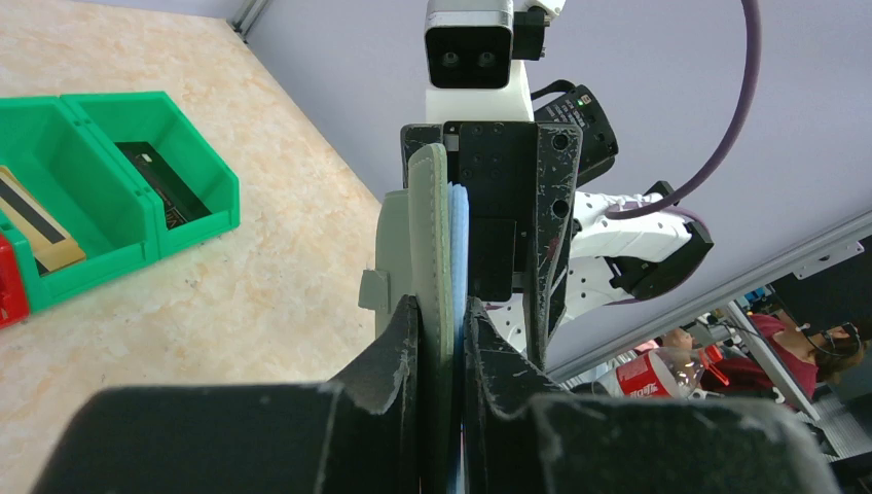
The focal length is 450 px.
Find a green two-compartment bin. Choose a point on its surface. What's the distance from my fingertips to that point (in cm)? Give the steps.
Where the fingertips would meet: at (443, 305), depth: about 14.9 cm
Green two-compartment bin: at (62, 133), depth: about 43.9 cm
Ahead = object depth - fingertip depth = 43.9 - 14.9 = 29.0 cm
Right of the fingertips: about -38.1 cm
Down from the fingertips: about -13.3 cm
Total distance = sqrt(ahead^2 + right^2 + down^2) = sqrt(29.0^2 + (-38.1)^2 + (-13.3)^2) = 49.7 cm
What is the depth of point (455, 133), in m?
0.236
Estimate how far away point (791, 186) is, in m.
0.742
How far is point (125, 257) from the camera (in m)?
0.437
